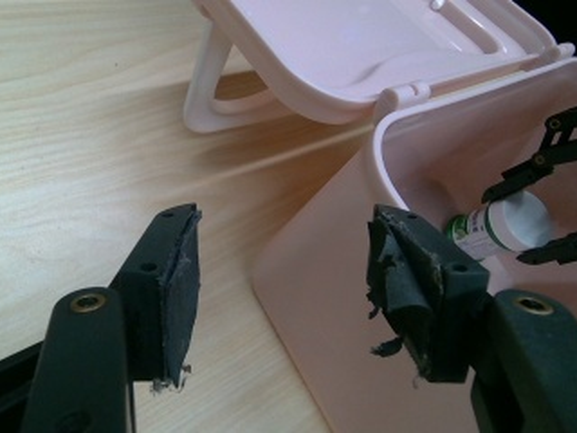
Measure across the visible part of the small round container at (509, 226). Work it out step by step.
Physical size ≈ 3.1 cm
Edge pixels: (490, 205), (507, 249)
Size in the image = √((507 − 490)² + (249 − 205)²) = 47 px
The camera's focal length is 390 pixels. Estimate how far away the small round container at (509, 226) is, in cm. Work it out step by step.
Distance = focal length × physical size ÷ size in the image = 390 × 3.1 ÷ 47 = 25.7 cm
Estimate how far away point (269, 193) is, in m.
0.26
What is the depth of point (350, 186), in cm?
14.0
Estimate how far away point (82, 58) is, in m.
0.26
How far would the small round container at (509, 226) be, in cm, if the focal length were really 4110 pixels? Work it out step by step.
Distance = focal length × physical size ÷ size in the image = 4110 × 3.1 ÷ 47 = 271.1 cm
